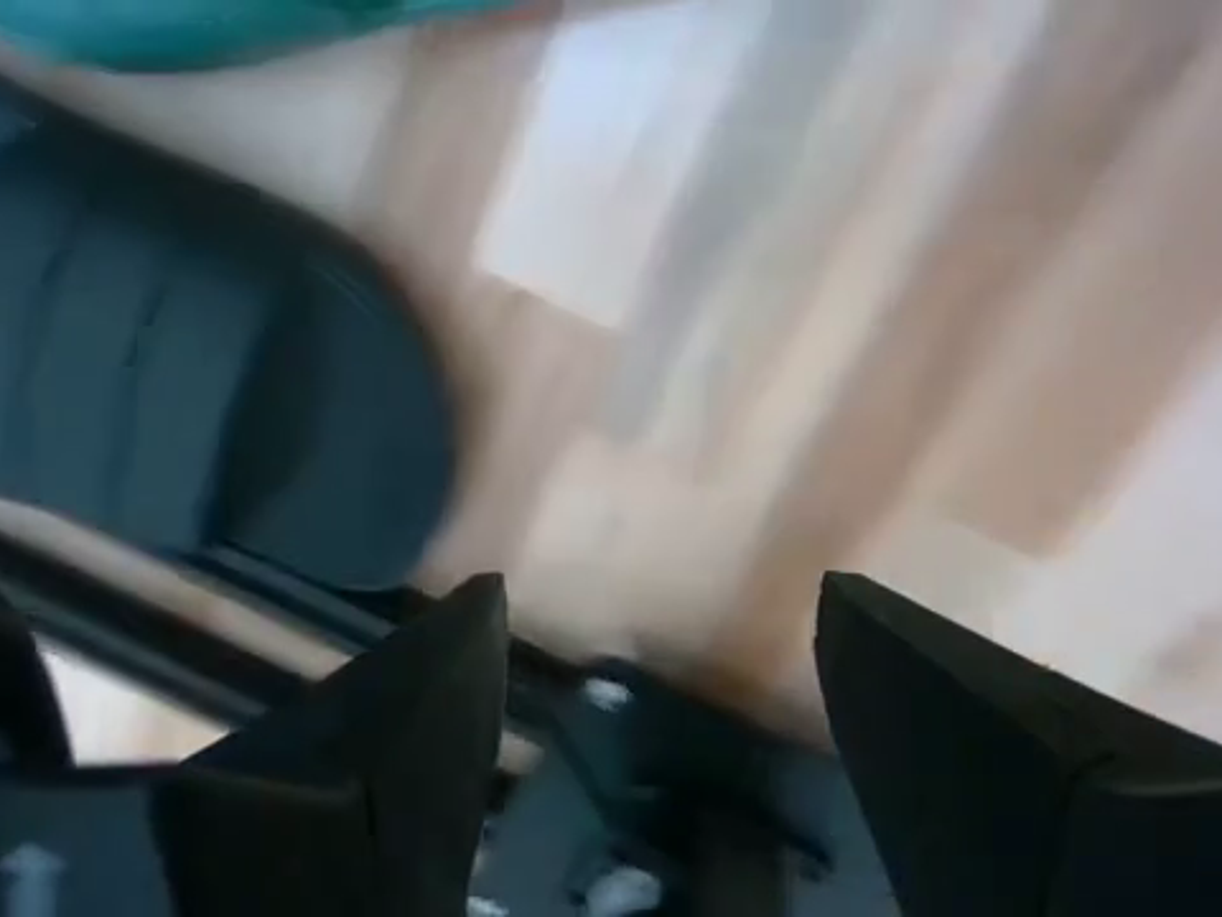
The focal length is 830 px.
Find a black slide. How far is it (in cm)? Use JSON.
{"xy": [146, 355], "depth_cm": 19.3}
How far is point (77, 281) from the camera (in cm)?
18.8
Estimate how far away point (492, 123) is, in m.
0.21
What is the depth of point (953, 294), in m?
0.20
